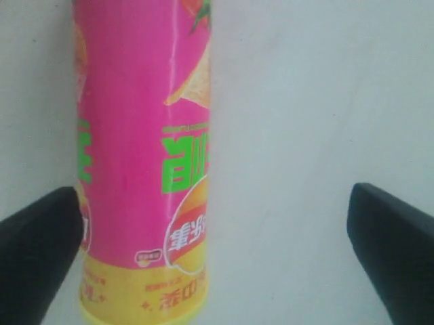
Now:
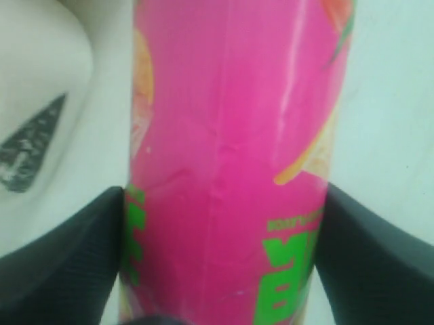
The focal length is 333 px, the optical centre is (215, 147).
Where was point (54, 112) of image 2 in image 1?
out of view
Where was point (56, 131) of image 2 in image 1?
out of view
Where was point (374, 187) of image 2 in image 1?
[303, 141]
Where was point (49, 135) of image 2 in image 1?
out of view
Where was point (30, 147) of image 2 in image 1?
out of view
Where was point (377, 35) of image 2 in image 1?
out of view
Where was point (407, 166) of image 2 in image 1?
[334, 116]
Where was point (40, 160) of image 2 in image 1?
out of view
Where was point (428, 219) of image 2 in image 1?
[356, 169]
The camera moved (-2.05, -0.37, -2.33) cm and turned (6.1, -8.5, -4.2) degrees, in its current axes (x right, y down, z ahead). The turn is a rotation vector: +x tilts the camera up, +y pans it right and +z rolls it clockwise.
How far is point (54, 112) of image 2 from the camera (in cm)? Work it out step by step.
Same point in image 1: out of view, so can't triangulate
Depth by eye ≈ 20.6 cm
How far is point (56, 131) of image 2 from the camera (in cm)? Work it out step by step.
Same point in image 1: out of view, so can't triangulate
Depth by eye ≈ 22.1 cm
